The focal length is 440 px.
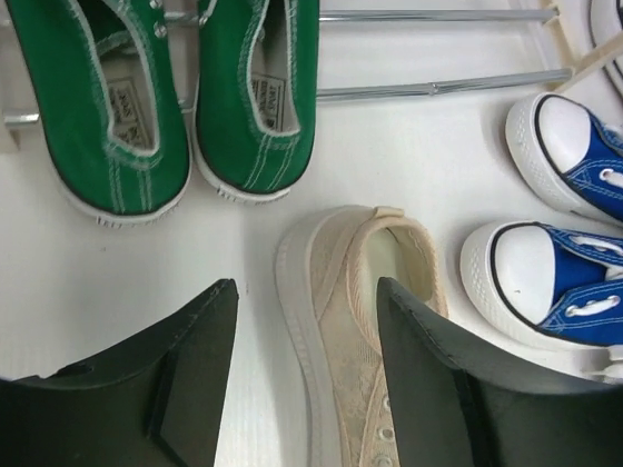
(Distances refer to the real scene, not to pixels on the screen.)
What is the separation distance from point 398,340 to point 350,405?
118 millimetres

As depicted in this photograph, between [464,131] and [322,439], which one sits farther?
[464,131]

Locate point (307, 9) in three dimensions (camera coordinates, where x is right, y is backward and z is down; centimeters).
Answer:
(-0.2, -22.1, -11.5)

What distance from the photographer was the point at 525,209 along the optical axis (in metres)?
0.36

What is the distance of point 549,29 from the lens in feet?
1.29

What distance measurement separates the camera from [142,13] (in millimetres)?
191

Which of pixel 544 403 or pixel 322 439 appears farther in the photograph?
pixel 322 439

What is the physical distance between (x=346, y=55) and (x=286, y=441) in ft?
0.90

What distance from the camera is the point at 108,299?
0.788ft

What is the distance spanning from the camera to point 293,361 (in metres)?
0.27

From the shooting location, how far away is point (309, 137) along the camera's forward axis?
21.5cm

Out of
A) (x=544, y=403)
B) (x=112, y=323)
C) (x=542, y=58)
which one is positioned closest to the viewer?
(x=544, y=403)

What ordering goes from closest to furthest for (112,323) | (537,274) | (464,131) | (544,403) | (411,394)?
(544,403) < (411,394) < (112,323) < (537,274) < (464,131)

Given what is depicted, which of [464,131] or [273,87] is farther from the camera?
[464,131]

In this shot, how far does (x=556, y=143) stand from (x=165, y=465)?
35.4 cm

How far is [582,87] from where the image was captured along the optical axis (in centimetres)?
42.1

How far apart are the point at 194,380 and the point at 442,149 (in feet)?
0.98

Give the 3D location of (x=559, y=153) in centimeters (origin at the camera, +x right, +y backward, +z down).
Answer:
(19.0, -33.5, -6.1)

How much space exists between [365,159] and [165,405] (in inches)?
10.44

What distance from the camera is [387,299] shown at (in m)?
0.13

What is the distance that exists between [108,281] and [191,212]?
62mm

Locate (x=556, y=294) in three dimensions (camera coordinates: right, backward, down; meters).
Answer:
(0.167, -0.297, 0.041)

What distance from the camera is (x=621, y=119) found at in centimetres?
42.9
